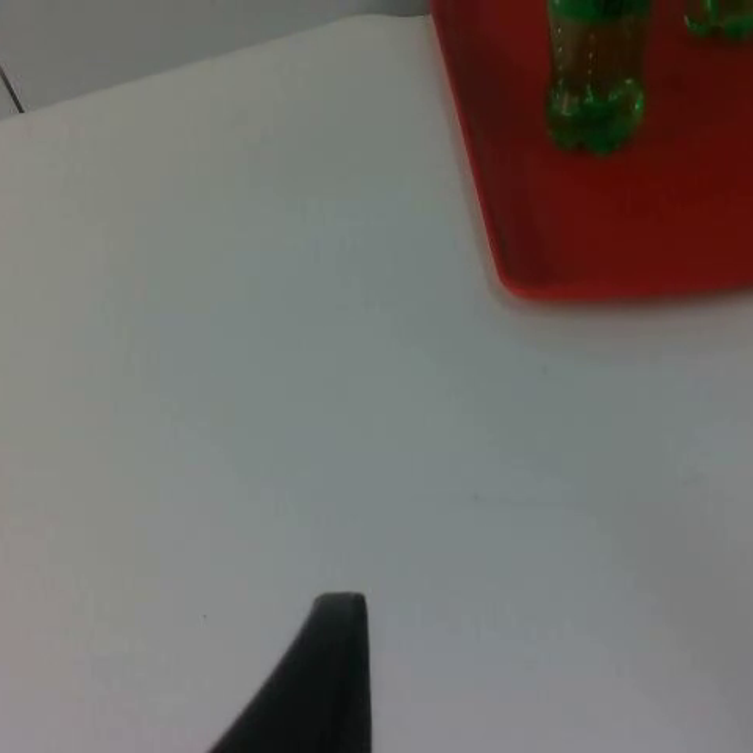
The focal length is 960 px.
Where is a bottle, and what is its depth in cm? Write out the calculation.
Location: (596, 35)
Edges: (553, 75), (641, 77)
Apparent size = sqrt((641 - 553)^2 + (77 - 75)^2) = 88 px
True size: about 5.3 cm
Distance from the camera = focal length * true size / apparent size = 960 * 5.3 / 88 = 57.8 cm
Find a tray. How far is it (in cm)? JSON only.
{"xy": [750, 181], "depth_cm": 57.6}
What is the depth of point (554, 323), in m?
0.532
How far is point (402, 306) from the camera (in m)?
0.554
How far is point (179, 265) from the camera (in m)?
0.600
